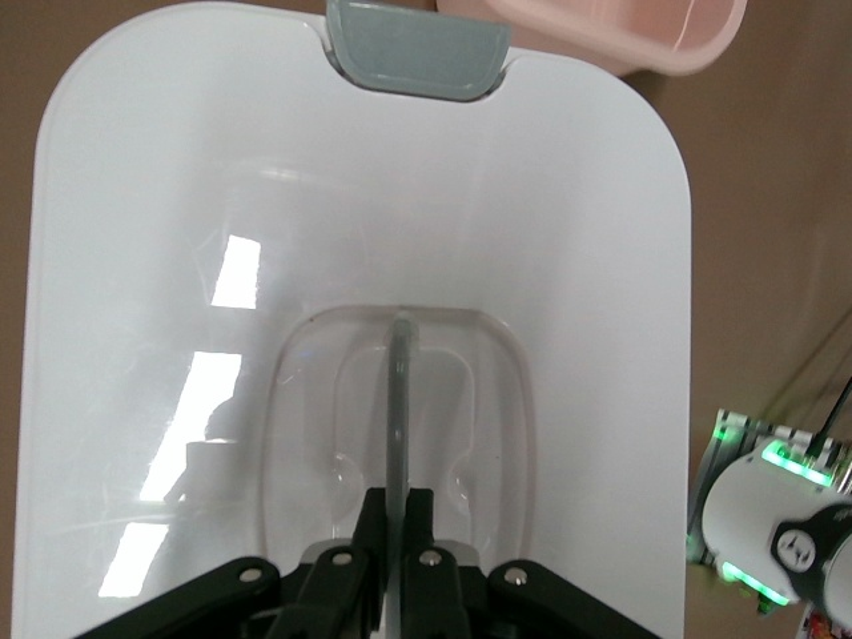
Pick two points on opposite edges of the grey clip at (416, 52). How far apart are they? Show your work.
True size: about 6.1 cm
Opposite edges: (328, 39), (502, 66)
Size in the image = sqrt((502 - 328)^2 + (66 - 39)^2) = 176 px
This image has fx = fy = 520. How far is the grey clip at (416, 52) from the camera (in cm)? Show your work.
Distance from the camera = focal length * true size / size in the image = 520 * 6.1 / 176 = 18.0 cm
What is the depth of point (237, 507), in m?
0.182
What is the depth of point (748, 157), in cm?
57.2
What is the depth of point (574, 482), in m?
0.205
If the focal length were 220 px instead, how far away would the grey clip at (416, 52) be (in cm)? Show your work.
Distance from the camera = focal length * true size / size in the image = 220 * 6.1 / 176 = 7.6 cm
